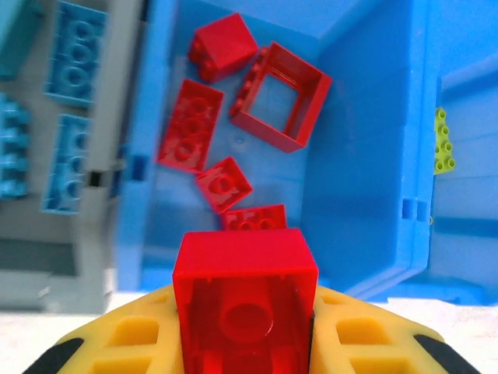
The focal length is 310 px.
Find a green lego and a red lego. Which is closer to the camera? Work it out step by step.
Green lego: pixel (445, 164), depth ≈ 29.3 cm
Red lego: pixel (244, 284), depth ≈ 6.7 cm
Comparison: 6.7 < 29.3
Closer: red lego
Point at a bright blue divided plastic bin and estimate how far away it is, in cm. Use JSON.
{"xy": [355, 190], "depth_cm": 20.5}
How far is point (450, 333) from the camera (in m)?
0.316
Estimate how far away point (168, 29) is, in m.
0.132
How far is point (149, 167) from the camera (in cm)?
12.8
